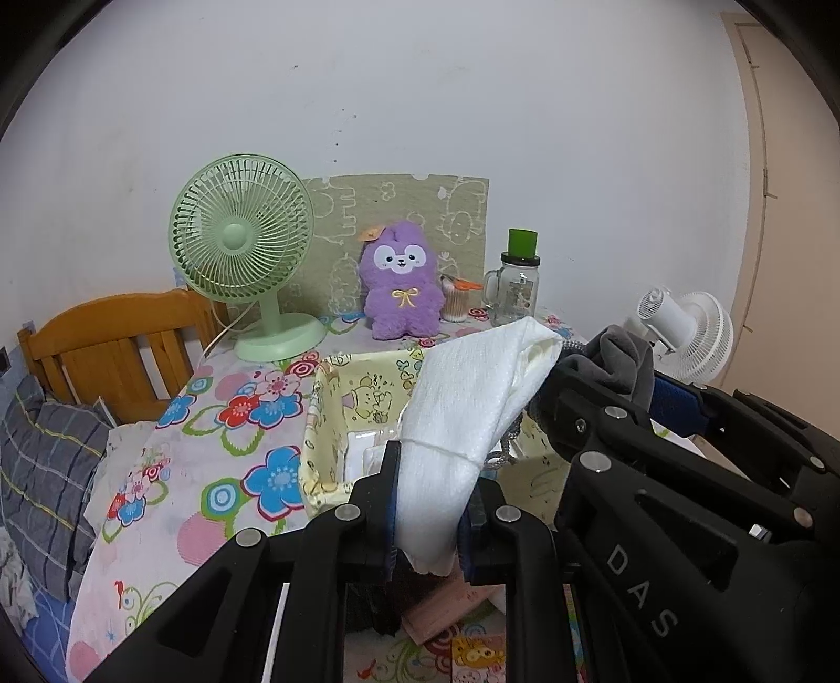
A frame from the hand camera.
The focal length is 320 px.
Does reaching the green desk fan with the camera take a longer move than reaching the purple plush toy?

no

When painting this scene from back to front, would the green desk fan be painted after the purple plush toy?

yes

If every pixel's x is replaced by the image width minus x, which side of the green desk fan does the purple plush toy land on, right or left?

left

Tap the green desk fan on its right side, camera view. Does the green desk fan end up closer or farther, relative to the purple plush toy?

farther

